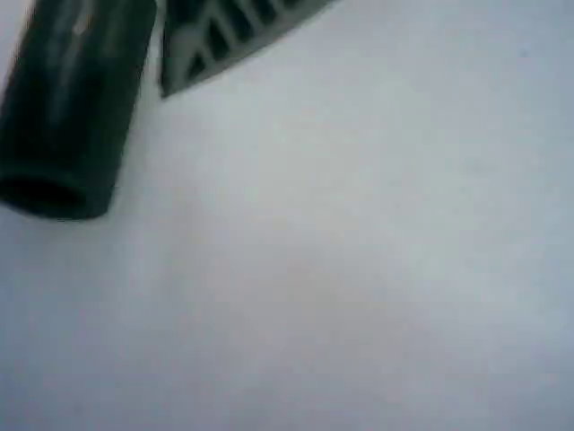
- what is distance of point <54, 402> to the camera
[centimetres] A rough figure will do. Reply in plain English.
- The z-distance from the camera to point <54, 402> is 19 cm.
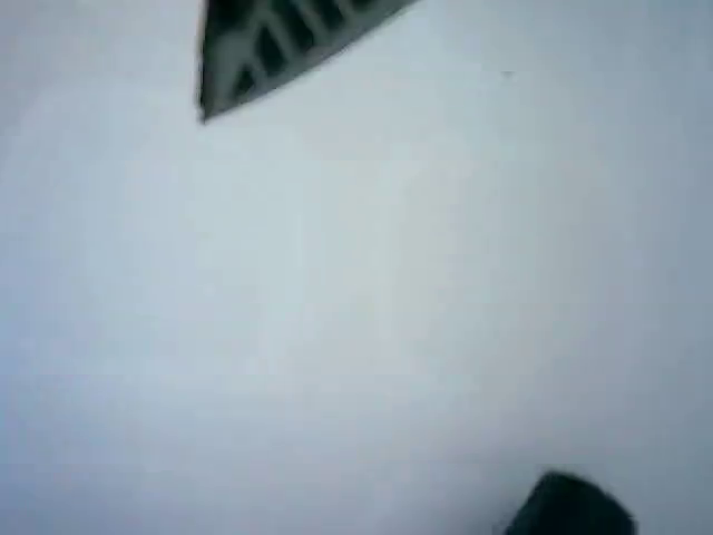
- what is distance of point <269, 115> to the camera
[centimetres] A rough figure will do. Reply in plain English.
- The z-distance from the camera to point <269, 115> is 20 cm.
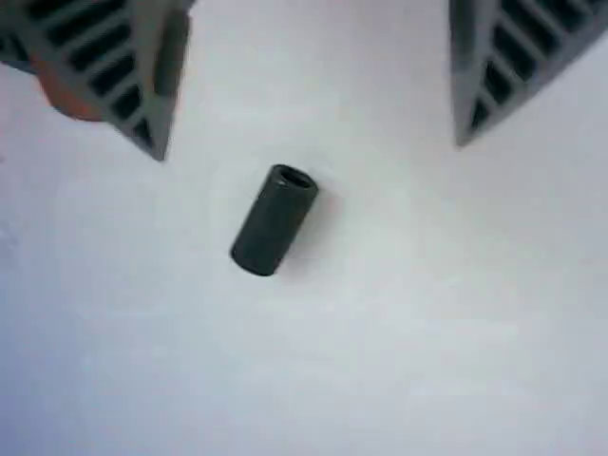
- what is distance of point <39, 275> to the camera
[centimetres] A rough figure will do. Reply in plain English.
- The z-distance from the camera to point <39, 275> is 24 cm.
